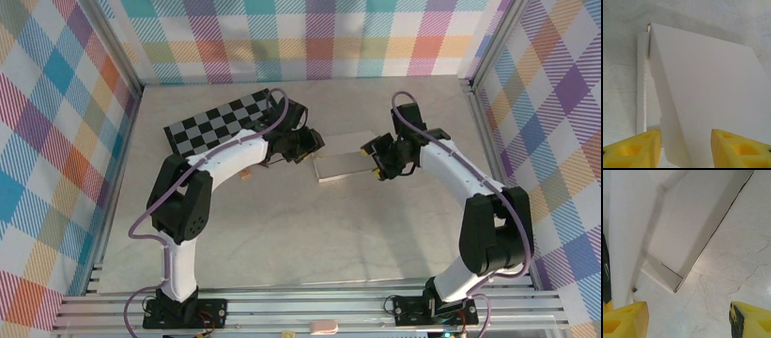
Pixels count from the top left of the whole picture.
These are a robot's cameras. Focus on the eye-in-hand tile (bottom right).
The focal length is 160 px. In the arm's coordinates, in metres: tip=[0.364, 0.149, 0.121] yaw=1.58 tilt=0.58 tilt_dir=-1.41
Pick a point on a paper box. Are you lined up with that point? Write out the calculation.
Paper box: at (692, 224)
Where the gripper would land: (743, 237)
Error right in the picture ~ -0.062 m
Error up in the picture ~ 0.003 m
Picture right, in the arm's axes = (cos(yaw), sin(yaw)) = (cos(1.58), sin(1.58)) = (-0.009, 1.000)
Picture up, in the arm's axes = (-sin(yaw), cos(yaw)) = (-1.000, -0.009)
Move = error right * picture right + error up * picture up = -0.062 * (-0.009, 1.000) + 0.003 * (-1.000, -0.009) = (-0.002, -0.062) m
Target = tip + move = (0.364, 0.149) + (-0.002, -0.062) = (0.362, 0.087) m
Length of the move = sqrt((-0.002)**2 + (-0.062)**2) = 0.062 m
Lined up (within 0.02 m)? 0.062 >= 0.02, so no
